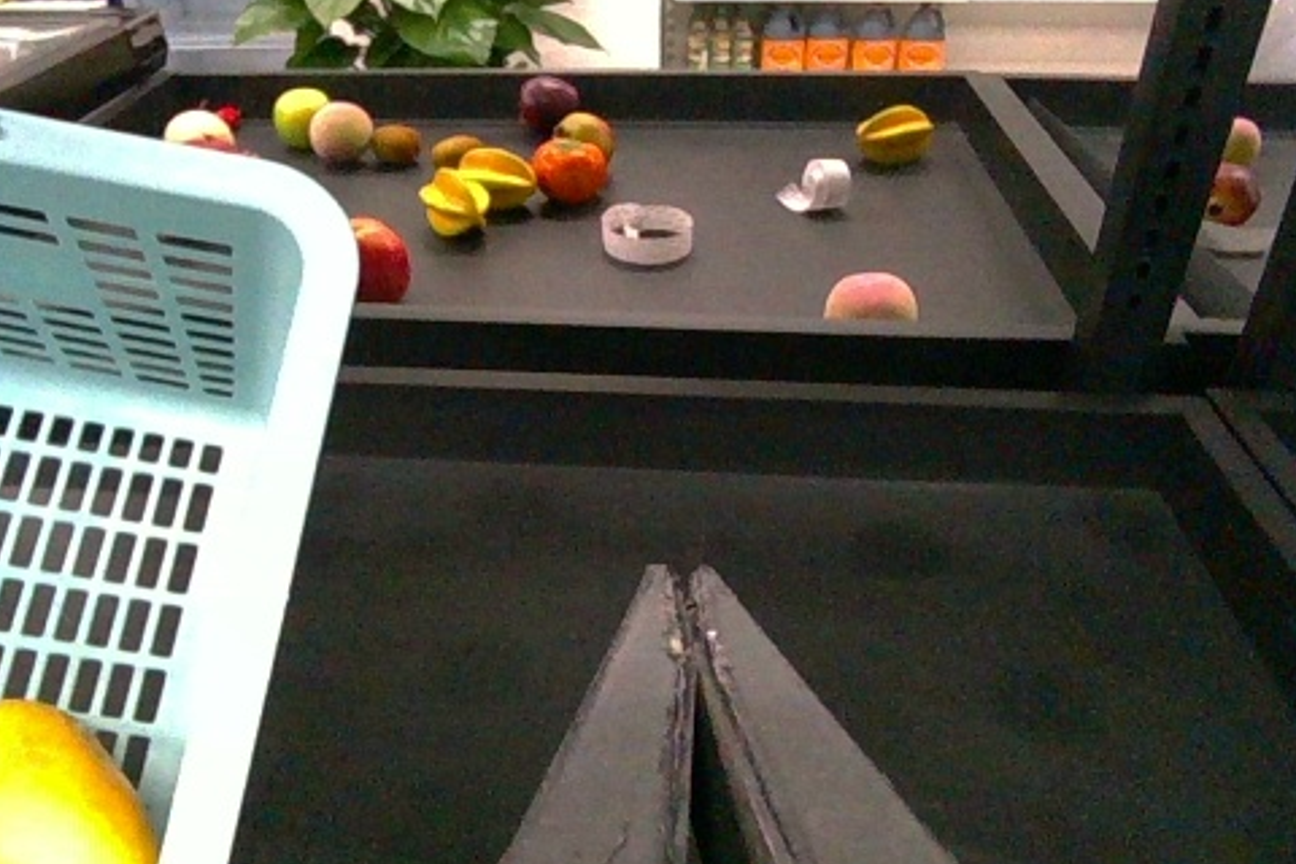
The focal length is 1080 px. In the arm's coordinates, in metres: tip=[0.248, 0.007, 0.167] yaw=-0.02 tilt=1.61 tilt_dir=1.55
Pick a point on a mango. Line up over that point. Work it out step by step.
Mango: at (55, 824)
Spot straight below the gripper: below the picture
Error right in the picture ≈ -0.190 m
Error up in the picture ≈ 0.168 m
Picture right, in the arm's axes = (cos(yaw), sin(yaw)) = (cos(-0.02), sin(-0.02)) = (1.000, -0.020)
Picture up, in the arm's axes = (-sin(yaw), cos(yaw)) = (0.020, 1.000)
Move = error right * picture right + error up * picture up = -0.190 * (1.000, -0.020) + 0.168 * (0.020, 1.000) = (-0.187, 0.172) m
Target = tip + move = (0.248, 0.007) + (-0.187, 0.172) = (0.061, 0.179) m
Distance to move = sqrt((-0.187)^2 + 0.172^2) = 0.254 m
Lined up before the move (within 0.02 m)? 0.254 >= 0.02, so no
